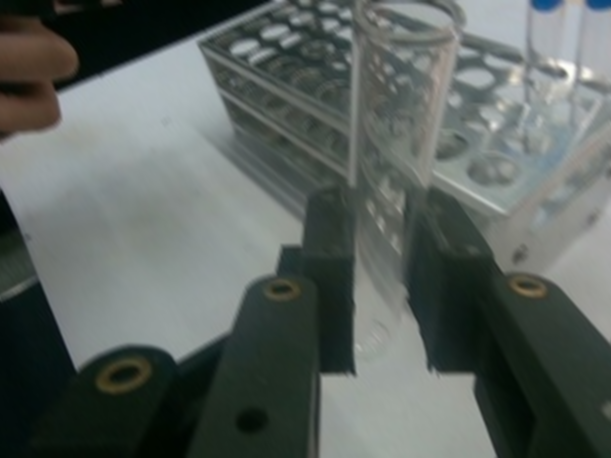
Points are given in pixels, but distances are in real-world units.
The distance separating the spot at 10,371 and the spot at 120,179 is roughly 141 millimeters.
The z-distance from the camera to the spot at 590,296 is 188 millimeters.
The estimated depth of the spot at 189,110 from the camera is 383 millimeters.
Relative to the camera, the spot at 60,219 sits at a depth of 313 millimeters.
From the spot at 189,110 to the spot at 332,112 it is 216 millimeters.
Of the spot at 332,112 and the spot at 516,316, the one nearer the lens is the spot at 516,316.
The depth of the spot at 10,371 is 277 millimeters.
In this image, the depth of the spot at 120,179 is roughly 332 millimeters.
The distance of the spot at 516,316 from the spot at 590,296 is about 161 millimeters.
